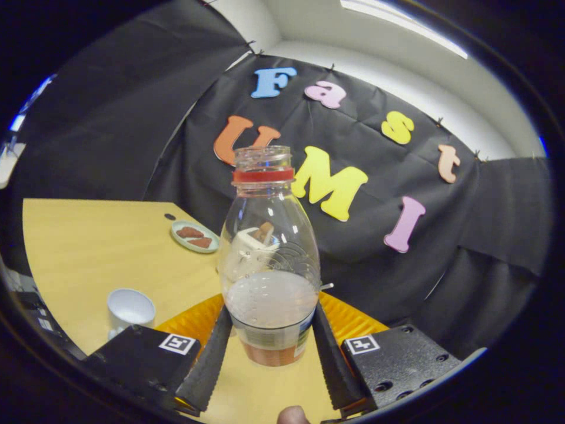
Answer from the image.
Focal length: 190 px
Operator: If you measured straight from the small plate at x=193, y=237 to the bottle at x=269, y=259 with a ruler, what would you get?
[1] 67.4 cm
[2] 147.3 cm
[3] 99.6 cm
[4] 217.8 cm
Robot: 1
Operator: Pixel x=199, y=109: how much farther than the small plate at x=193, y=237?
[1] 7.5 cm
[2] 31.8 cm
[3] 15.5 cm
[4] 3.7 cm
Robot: 2
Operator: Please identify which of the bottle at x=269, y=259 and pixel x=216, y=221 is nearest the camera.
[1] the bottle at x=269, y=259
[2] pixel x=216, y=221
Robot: 1
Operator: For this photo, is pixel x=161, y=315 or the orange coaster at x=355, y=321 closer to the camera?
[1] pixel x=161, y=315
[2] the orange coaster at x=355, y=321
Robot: 2
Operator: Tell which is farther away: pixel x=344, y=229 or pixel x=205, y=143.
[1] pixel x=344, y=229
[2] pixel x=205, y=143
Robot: 2
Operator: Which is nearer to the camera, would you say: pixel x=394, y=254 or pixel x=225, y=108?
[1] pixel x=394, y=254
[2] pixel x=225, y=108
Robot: 1
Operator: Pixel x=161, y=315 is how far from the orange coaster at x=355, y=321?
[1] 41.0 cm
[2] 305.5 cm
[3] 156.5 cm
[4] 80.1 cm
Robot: 1
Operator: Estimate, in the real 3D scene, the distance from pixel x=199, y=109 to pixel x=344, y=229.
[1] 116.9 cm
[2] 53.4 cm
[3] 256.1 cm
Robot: 1
